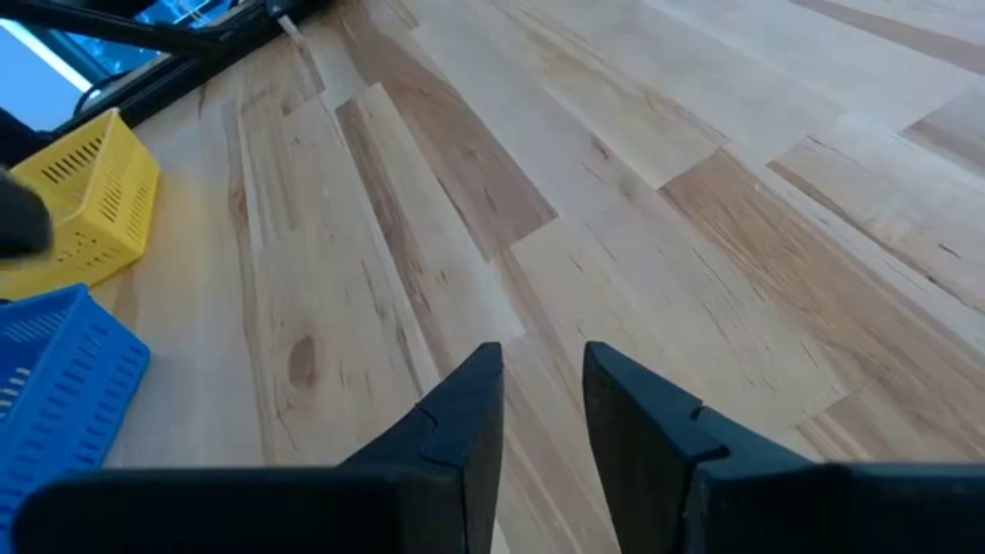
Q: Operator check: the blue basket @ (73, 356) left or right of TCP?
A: Looks like left.
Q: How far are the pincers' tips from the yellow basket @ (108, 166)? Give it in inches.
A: My estimate: 16.4 inches.
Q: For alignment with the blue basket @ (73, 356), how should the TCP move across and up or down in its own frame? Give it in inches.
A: Move 9.3 inches to the left and 3.0 inches down.
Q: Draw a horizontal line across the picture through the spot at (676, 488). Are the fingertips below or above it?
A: The fingertips appear above the spot at (676, 488) in the picture.
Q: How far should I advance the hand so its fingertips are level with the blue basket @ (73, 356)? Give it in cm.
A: 13.4 centimetres more.
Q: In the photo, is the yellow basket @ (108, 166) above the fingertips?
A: Yes.
